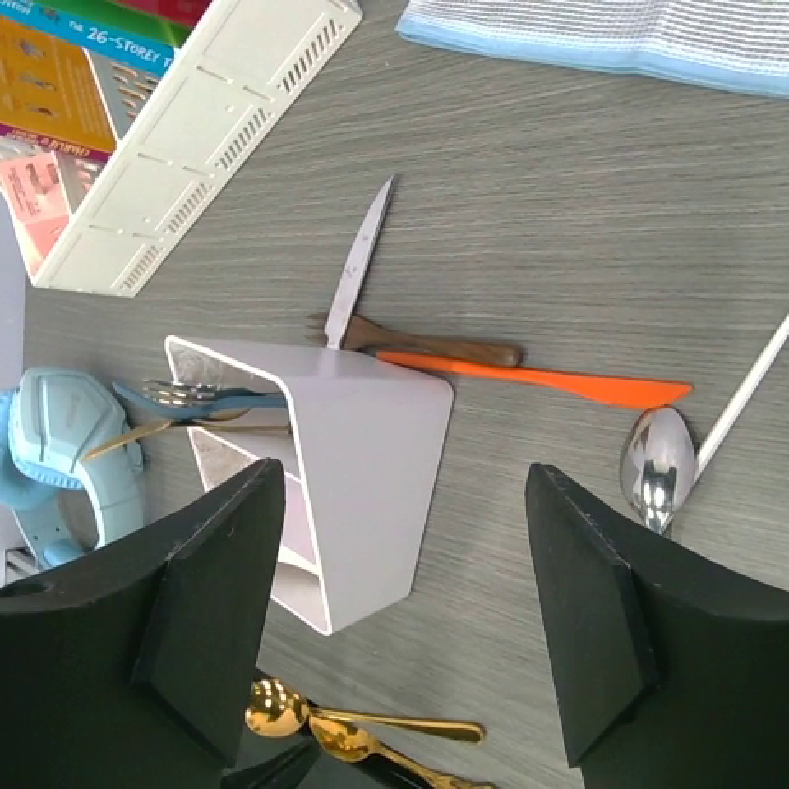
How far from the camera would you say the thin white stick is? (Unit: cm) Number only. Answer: 27.8
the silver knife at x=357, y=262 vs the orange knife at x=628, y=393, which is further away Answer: silver knife
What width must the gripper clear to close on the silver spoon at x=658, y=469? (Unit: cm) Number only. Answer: 3.4
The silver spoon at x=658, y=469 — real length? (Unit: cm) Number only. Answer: 4.8
